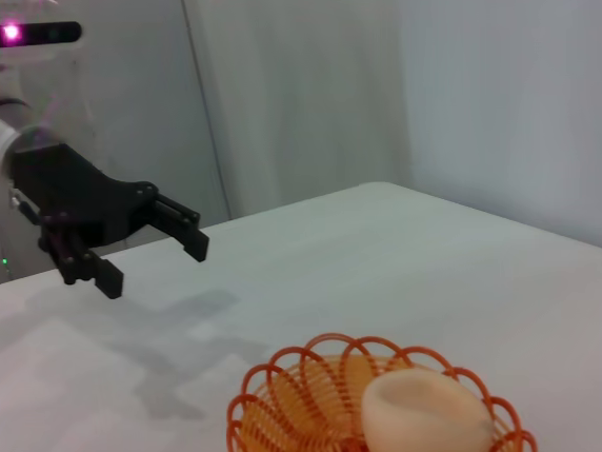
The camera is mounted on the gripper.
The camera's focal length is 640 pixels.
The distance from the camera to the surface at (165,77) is 1.975 m.
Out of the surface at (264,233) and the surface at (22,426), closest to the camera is the surface at (22,426).
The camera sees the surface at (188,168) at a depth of 2.081 m.
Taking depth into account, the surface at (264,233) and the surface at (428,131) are 0.266 m apart.
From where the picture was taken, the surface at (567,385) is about 0.424 m away.
